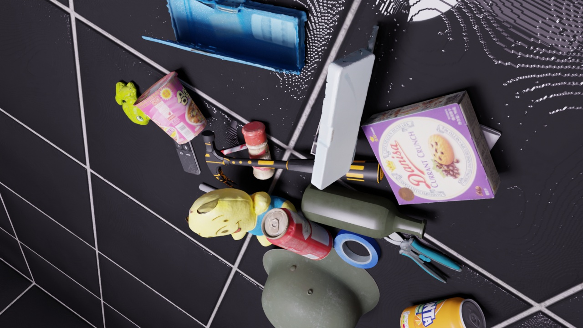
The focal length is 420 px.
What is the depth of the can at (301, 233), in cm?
77.7
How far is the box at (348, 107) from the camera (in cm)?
55.9
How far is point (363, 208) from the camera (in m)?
0.676
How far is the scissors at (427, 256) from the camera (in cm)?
74.5
